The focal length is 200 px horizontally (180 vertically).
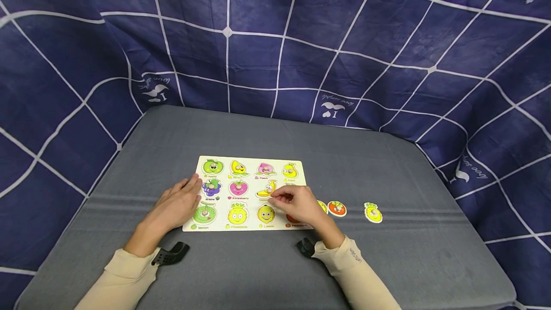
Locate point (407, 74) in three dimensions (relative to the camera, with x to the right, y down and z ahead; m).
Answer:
(0.374, -0.261, 0.576)

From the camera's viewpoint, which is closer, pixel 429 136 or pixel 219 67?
pixel 219 67

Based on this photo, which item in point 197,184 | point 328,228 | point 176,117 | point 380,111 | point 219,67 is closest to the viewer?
point 328,228

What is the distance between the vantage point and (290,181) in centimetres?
55.4

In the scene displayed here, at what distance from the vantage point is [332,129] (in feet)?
2.517

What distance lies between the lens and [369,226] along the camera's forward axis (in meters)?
0.515

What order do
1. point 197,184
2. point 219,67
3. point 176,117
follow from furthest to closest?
1. point 176,117
2. point 219,67
3. point 197,184

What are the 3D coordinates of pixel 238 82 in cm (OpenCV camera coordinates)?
(-12.0, -23.6, 58.0)

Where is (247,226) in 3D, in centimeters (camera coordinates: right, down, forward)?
(-7.1, 18.0, 44.9)

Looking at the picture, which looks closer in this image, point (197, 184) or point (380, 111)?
point (197, 184)

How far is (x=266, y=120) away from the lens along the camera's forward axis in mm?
721

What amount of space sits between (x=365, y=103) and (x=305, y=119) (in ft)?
0.717

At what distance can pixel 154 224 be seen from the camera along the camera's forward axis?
347mm

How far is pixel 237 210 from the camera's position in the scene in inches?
18.64

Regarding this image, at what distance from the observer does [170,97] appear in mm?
649

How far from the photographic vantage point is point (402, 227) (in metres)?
0.529

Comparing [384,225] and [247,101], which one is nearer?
[384,225]

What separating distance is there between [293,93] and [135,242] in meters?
0.595

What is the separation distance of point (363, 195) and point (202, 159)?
1.564 feet

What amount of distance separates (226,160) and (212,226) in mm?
200

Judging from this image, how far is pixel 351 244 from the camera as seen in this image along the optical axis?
38.2 cm

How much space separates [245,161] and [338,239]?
0.324 metres

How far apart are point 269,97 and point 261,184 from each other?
31.2 centimetres
